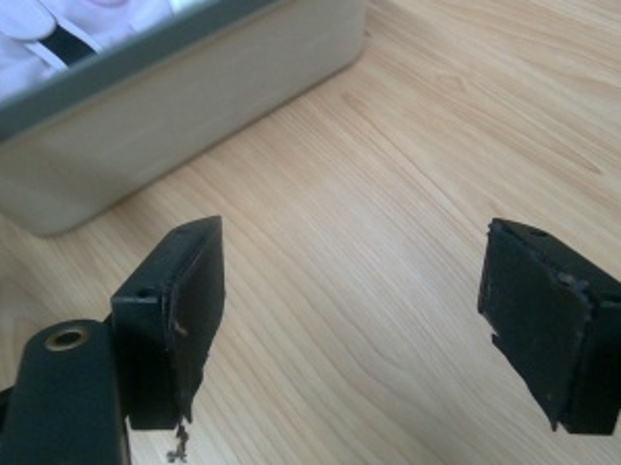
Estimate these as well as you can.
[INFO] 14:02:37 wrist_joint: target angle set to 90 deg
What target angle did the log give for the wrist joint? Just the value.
90 deg
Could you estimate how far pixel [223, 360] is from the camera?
8.1 inches.
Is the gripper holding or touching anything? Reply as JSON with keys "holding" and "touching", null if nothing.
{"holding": null, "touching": null}
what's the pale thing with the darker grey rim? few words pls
A bin or storage tub
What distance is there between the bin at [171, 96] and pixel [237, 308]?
4.4 inches.
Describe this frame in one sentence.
Two worn black gripper fingers are open above a light wood-grain surface, with part of a pale, grey-rimmed bin holding some whitish items at the upper left.
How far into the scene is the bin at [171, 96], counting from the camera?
8.9 inches.
